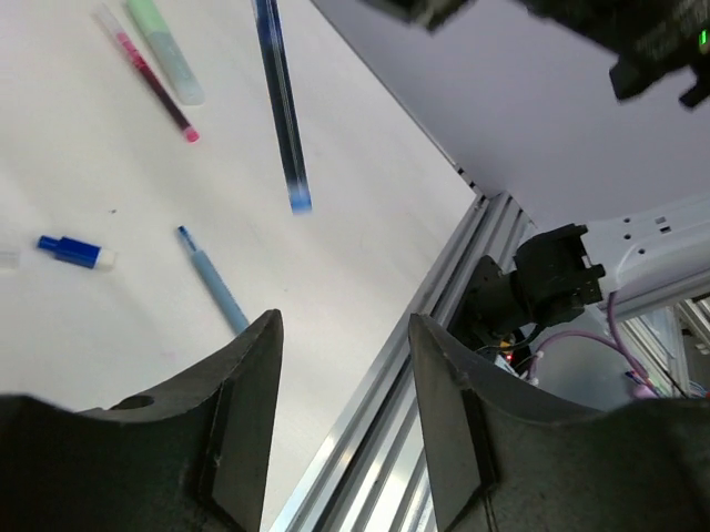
quick q: the spot at column 240, row 270 farther from cam than the spot at column 539, row 166?
Answer:
no
How much further from the camera does the spot at column 515, row 75 appear to be than the spot at column 294, row 38? Answer in a sentence.
Answer:
The depth of the spot at column 515, row 75 exceeds that of the spot at column 294, row 38 by 9.9 centimetres.
Which one is less deep in the scene, the spot at column 193, row 302 or the spot at column 92, row 372? Answer in a sentence.
Answer:
Between the spot at column 193, row 302 and the spot at column 92, row 372, the lens is nearest to the spot at column 92, row 372.
Distance of the spot at column 240, row 270 relative to the spot at column 321, row 461? Reply in plain English.
Answer:
Straight-line distance, the spot at column 321, row 461 to the spot at column 240, row 270: 16.1 centimetres.
depth of the spot at column 321, row 461
Answer in a sentence.
Answer:
By my estimate, the spot at column 321, row 461 is 32.2 centimetres from the camera.
